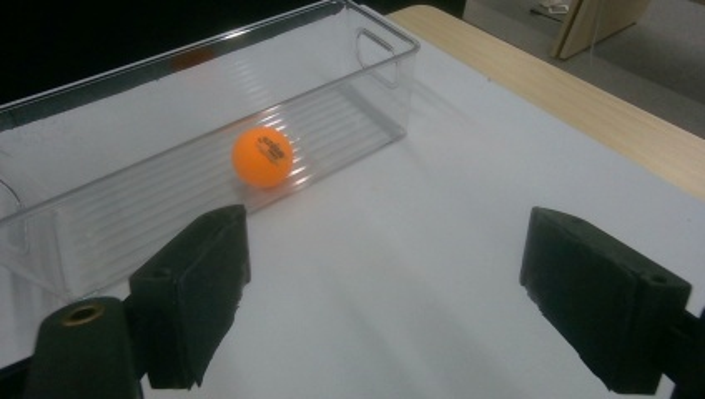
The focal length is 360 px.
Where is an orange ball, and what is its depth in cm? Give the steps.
Pixel: (263, 152)
Edge pixels: (231, 157), (291, 157)
Apparent size = 291 - 231 = 60 px
Physical size ~ 3.7 cm
Distance = focal length * physical size / apparent size = 360 * 3.7 / 60 = 22.2 cm
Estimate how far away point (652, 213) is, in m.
0.231
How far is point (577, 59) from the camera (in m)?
1.538
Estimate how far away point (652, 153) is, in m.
0.290
